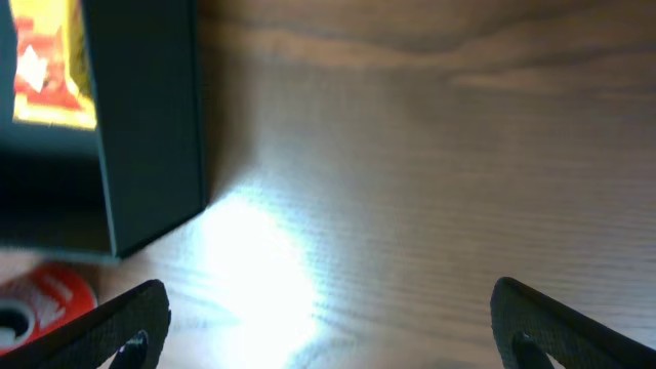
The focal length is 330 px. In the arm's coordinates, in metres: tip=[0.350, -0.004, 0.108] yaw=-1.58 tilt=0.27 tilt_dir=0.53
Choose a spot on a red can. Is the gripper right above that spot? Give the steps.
Red can: at (48, 296)
Going straight down, the gripper lands at: (352, 200)
Offset right in the image ≈ -0.214 m
Offset up in the image ≈ -0.074 m
Image right, in the arm's axes = (cos(yaw), sin(yaw)) = (cos(-1.58), sin(-1.58)) = (-0.009, -1.000)
Image up, in the arm's axes = (-sin(yaw), cos(yaw)) = (1.000, -0.009)
Move = offset right × image right + offset up × image up = -0.214 × (-0.009, -1.000) + (-0.074) × (1.000, -0.009) = (-0.072, 0.215) m
Goal = tip + move = (0.350, -0.004) + (-0.072, 0.215) = (0.278, 0.211) m
Length of the move = √((-0.072)² + 0.215²) = 0.227 m
Lined up (within 0.02 m)? 0.227 ≥ 0.02, so no
